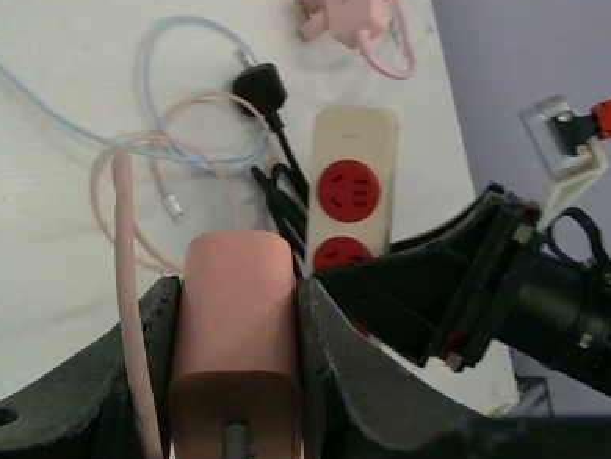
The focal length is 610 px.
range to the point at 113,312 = 0.378 m
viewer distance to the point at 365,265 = 0.344 m
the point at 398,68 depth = 0.646 m
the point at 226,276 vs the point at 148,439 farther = the point at 226,276
